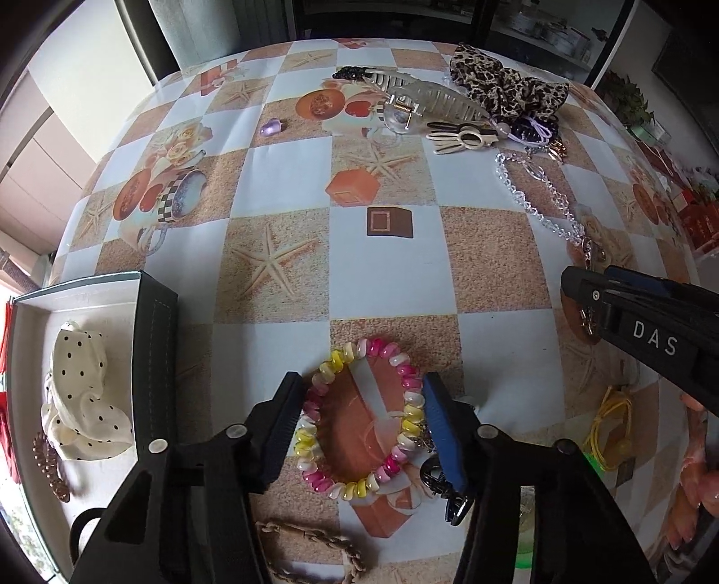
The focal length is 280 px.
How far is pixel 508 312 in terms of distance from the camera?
0.14 m

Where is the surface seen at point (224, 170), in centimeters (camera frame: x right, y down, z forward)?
(-9.8, -9.7, 16.3)

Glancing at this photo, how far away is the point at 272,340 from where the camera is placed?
0.13 m

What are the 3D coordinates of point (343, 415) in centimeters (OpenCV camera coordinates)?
(-0.9, 5.0, 12.2)

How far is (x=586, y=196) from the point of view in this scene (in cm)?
16.4

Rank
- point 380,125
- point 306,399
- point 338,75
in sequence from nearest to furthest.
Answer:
point 306,399 < point 380,125 < point 338,75

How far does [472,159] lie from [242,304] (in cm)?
17.8

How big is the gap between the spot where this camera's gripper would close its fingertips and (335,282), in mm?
50

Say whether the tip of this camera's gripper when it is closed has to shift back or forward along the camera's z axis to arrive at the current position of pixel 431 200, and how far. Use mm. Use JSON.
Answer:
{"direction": "forward", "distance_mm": 24}

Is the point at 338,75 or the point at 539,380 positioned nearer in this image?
the point at 539,380

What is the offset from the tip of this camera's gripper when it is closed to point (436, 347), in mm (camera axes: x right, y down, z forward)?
(36, -15, 0)

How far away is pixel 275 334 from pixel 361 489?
8.6 cm

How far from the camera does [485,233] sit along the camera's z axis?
149 mm

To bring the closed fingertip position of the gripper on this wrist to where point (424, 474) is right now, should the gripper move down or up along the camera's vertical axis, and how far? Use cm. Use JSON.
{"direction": "down", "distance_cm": 4.3}

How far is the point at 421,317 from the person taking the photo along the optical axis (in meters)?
0.14

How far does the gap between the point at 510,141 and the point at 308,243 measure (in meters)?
0.19

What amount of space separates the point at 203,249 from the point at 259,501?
144mm

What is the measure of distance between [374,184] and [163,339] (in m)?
0.15

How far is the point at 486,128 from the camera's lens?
16.8cm

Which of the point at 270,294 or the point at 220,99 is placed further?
the point at 220,99

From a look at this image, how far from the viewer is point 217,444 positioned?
2.60 inches

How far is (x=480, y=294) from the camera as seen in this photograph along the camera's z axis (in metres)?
0.14

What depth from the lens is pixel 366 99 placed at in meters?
0.19

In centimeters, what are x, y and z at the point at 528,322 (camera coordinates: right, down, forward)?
(9.2, 0.9, 13.5)

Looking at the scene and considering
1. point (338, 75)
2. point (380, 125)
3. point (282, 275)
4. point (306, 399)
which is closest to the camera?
point (306, 399)

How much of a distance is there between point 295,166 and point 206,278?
9.1cm

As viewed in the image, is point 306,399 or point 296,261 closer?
point 306,399
